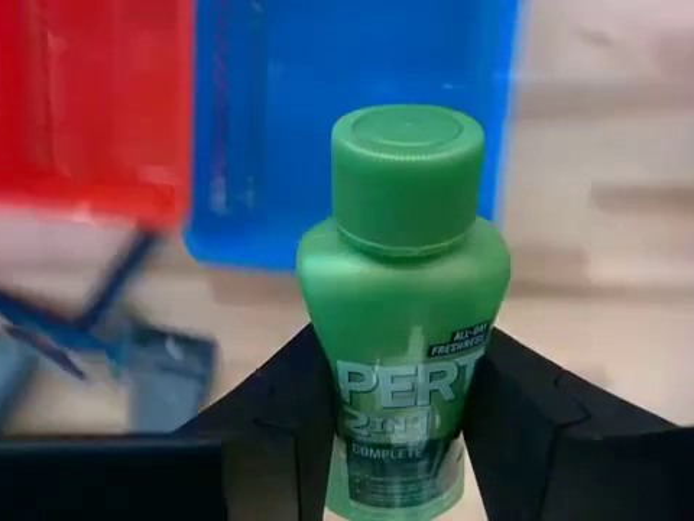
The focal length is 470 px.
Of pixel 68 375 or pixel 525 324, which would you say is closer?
pixel 525 324

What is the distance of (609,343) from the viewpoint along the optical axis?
21.5cm

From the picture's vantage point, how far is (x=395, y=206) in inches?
2.55

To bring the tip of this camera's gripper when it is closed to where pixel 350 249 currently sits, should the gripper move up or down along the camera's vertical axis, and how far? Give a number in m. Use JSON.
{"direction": "up", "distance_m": 0.020}

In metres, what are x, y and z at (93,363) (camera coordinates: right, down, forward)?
(-0.143, 0.058, 0.268)

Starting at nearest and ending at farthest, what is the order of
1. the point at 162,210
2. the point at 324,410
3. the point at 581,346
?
the point at 324,410, the point at 162,210, the point at 581,346

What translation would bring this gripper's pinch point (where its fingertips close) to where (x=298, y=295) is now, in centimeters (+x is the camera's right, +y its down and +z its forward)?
(-3.7, -0.1, 13.0)

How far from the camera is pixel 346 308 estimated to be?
0.235 ft

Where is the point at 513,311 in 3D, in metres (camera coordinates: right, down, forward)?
(0.079, 0.024, 0.221)

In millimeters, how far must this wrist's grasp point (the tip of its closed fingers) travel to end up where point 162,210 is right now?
123

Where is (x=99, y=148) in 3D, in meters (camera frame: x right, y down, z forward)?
(-0.124, -0.056, 0.238)

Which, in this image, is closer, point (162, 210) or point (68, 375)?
point (162, 210)

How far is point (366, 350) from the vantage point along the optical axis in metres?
0.07

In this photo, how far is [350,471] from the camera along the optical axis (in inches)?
3.42

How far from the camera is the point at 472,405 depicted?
0.09 meters

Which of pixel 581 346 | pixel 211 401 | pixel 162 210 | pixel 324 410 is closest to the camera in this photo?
pixel 324 410

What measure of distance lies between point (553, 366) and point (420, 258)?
0.03 metres

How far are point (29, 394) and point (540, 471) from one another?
30.5cm

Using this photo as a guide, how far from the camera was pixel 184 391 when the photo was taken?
24.5cm

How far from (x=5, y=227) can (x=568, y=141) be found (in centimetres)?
29.3

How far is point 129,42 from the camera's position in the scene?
0.23m

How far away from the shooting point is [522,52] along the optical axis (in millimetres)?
200

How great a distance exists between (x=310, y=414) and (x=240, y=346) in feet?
0.63

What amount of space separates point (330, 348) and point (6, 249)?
0.26 m

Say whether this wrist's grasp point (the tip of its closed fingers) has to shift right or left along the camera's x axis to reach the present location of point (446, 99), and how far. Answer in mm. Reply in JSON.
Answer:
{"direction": "right", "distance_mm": 31}

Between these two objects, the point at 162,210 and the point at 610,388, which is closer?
the point at 162,210

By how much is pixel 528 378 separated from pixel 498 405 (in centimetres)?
1.1
